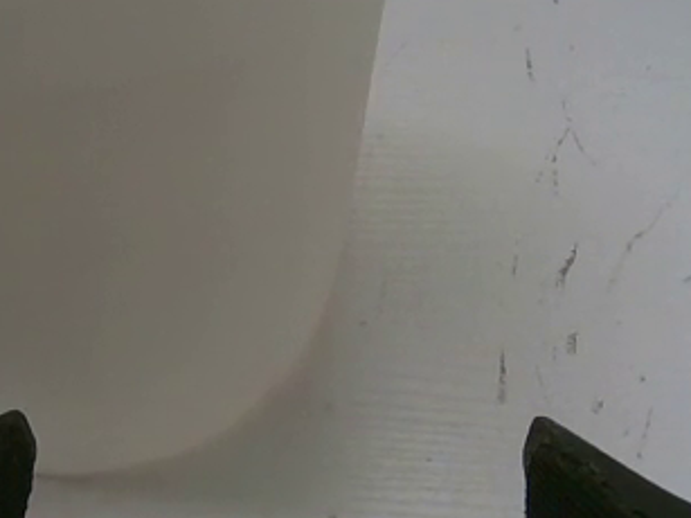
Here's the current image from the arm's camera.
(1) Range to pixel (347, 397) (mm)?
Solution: 255
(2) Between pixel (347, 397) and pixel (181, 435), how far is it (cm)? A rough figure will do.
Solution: 5
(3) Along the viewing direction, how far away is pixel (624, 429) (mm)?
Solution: 253
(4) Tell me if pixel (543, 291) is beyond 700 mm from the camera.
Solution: No
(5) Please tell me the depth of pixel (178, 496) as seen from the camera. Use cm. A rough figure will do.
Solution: 24
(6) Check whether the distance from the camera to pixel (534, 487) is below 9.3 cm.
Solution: No
